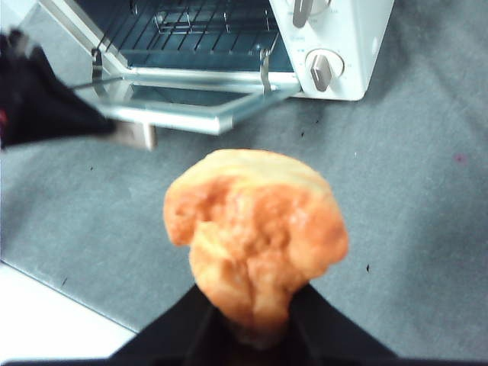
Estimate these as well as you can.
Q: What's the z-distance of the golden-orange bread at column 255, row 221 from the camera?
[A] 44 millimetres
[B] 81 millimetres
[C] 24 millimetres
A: [B] 81 millimetres
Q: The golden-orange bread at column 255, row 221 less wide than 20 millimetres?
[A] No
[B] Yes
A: [A] No
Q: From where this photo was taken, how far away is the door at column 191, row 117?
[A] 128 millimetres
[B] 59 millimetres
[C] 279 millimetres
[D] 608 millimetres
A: [C] 279 millimetres
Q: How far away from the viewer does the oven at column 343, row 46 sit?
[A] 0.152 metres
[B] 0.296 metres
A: [B] 0.296 metres
